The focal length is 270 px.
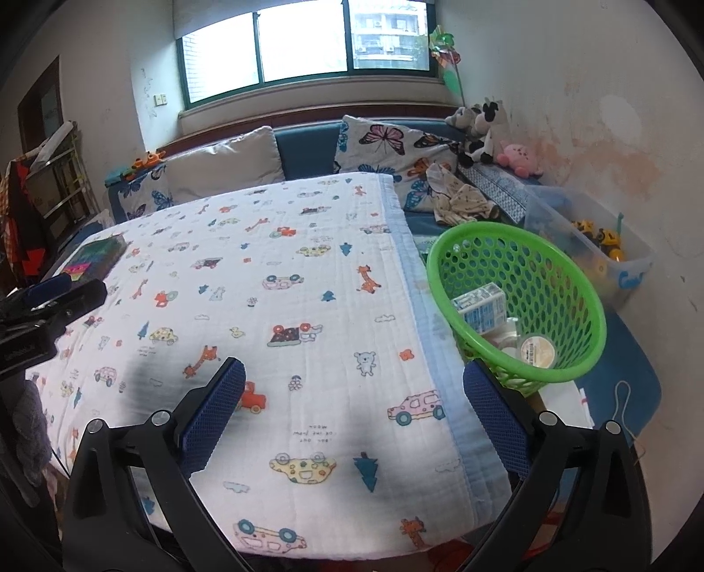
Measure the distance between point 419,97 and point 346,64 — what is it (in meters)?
0.619

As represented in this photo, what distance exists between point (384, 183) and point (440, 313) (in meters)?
0.397

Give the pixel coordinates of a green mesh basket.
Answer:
(568, 282)

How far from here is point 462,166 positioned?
3.935 feet

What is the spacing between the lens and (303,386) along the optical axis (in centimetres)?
22.7

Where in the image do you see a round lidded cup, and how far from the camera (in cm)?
(537, 350), 32.8 cm

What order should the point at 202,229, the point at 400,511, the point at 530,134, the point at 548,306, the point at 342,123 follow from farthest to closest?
1. the point at 342,123
2. the point at 530,134
3. the point at 202,229
4. the point at 548,306
5. the point at 400,511

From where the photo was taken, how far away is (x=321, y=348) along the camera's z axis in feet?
0.850

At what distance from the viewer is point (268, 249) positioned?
402 millimetres

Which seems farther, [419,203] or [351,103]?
[351,103]

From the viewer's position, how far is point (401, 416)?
0.201 meters

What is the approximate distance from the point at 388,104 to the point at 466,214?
0.907 m

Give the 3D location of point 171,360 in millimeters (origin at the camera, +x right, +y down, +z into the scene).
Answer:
(-208, 87, 249)

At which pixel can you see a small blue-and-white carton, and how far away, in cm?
[482,308], 38.0 cm

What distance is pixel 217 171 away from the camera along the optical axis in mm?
1098

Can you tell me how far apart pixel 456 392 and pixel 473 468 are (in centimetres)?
7.0

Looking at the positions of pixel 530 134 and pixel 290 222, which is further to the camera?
pixel 530 134

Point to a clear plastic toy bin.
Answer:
[603,247]

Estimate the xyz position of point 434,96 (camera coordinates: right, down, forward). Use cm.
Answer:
(60.9, -142.6, 163.7)

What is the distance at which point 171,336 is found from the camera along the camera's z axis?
0.275 meters

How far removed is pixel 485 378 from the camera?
0.090m
